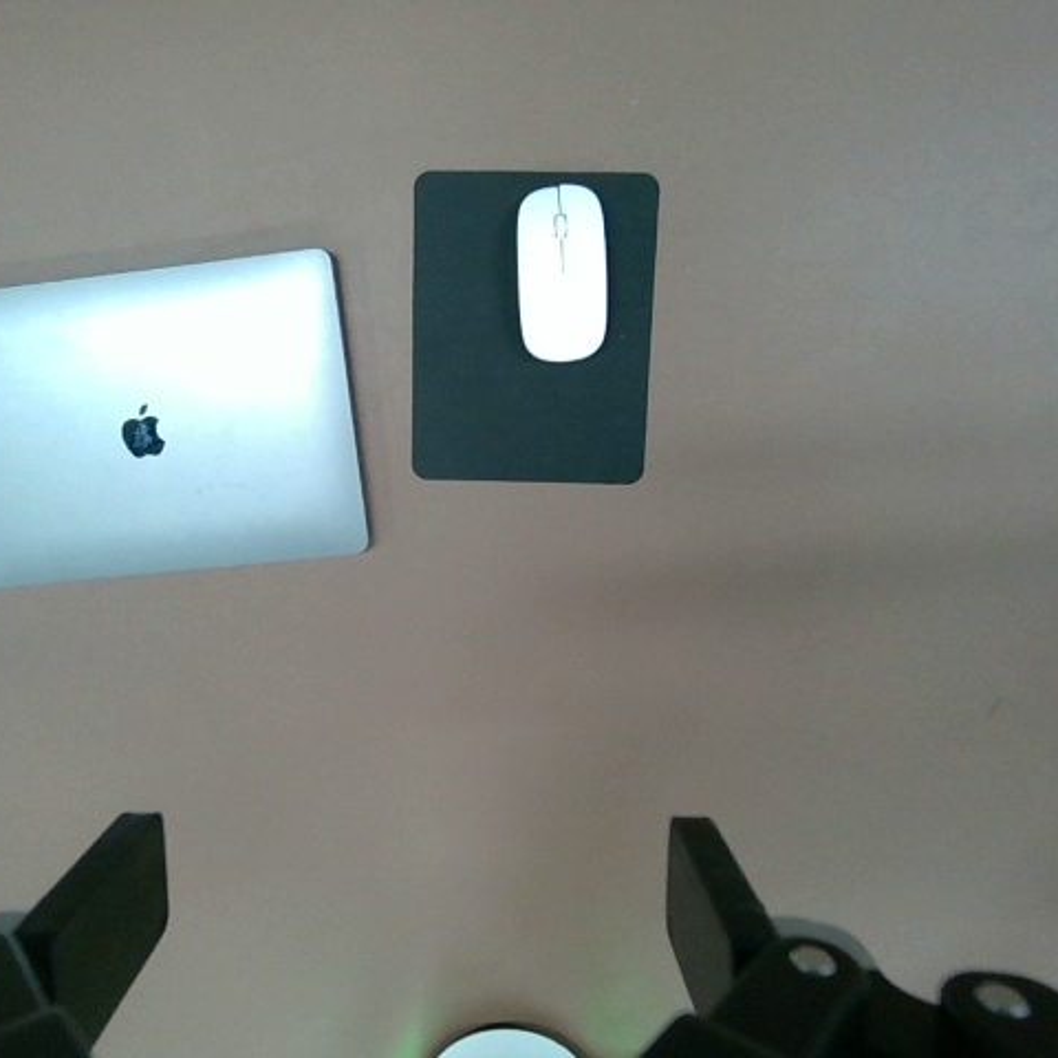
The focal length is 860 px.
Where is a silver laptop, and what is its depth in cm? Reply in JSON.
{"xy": [137, 419], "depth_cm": 60.5}
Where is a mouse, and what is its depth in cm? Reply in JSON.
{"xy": [563, 276], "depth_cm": 56.1}
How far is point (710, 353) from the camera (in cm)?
59.0
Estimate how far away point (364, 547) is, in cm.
62.2
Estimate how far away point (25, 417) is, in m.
0.61
